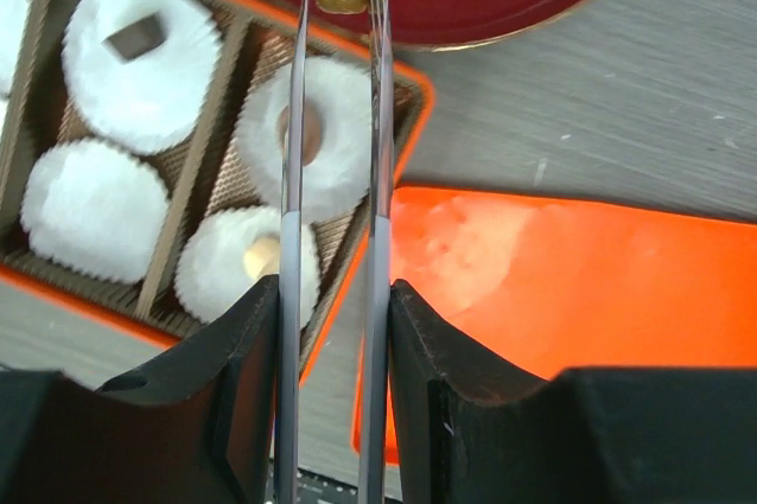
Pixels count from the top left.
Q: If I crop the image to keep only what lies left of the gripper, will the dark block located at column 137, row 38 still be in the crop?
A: yes
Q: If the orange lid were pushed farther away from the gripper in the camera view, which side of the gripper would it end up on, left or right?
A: right
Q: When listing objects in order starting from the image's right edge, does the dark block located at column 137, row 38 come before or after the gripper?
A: after
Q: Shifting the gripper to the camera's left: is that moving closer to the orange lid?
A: no
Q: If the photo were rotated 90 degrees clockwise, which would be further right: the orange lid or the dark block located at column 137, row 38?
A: the dark block
